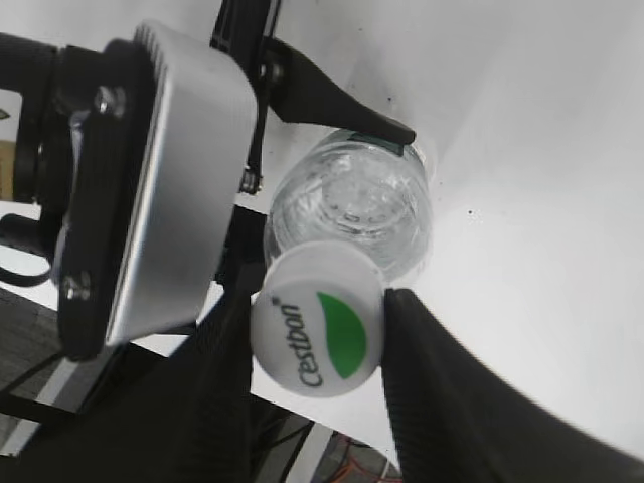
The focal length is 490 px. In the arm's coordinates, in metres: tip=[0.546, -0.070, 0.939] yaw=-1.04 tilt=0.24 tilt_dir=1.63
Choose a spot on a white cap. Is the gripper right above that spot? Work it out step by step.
White cap: pixel (317, 335)
Spot straight below the gripper: (319, 326)
Offset right in the picture ≈ 0.002 m
Offset up in the picture ≈ 0.006 m
Picture right, in the arm's axes = (cos(yaw), sin(yaw)) = (cos(-1.04), sin(-1.04)) = (0.506, -0.862)
Picture up, in the arm's axes = (-sin(yaw), cos(yaw)) = (0.862, 0.506)
Move = offset right × picture right + offset up × picture up = 0.002 × (0.506, -0.862) + 0.006 × (0.862, 0.506) = (0.006, 0.001) m
Goal = tip + move = (0.546, -0.070) + (0.006, 0.001) = (0.552, -0.069) m
Distance to move = √(0.006² + 0.001²) = 0.006 m
Lined up (within 0.02 m)? 0.006 < 0.02, so yes
